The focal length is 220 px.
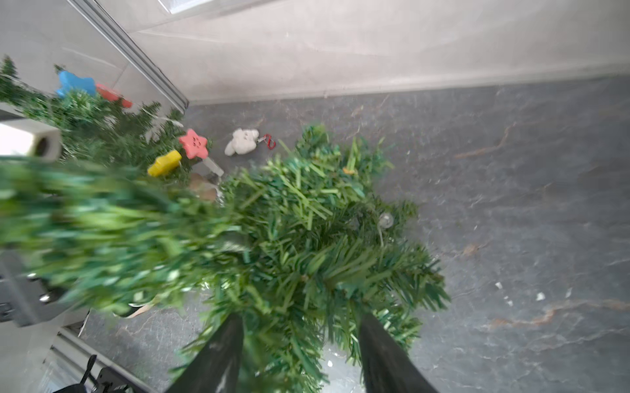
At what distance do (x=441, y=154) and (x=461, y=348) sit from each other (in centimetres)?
31.0

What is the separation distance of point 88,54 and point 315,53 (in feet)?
1.972

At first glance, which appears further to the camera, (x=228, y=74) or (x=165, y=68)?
(x=165, y=68)

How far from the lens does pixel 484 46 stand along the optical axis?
42.6 centimetres

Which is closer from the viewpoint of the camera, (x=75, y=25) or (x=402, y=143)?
(x=402, y=143)

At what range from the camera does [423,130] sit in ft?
1.527

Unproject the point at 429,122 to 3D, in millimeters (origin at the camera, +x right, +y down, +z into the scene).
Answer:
(267, -147, 467)

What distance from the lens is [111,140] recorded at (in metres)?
0.352

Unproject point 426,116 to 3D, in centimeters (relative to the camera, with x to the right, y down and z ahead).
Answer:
(26.6, -16.1, 47.4)

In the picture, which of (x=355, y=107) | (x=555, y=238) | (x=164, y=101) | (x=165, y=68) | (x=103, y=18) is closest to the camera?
(x=555, y=238)

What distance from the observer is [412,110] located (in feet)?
1.611

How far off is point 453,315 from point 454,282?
46 millimetres

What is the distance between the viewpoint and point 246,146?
56.6 centimetres

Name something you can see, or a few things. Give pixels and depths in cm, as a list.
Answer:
- white plush charm (242, 140): 56.8 cm

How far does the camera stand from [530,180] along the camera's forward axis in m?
0.373

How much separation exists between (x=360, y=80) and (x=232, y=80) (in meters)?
0.383

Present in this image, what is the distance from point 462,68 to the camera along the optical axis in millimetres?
469

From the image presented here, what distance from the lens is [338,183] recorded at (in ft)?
0.399
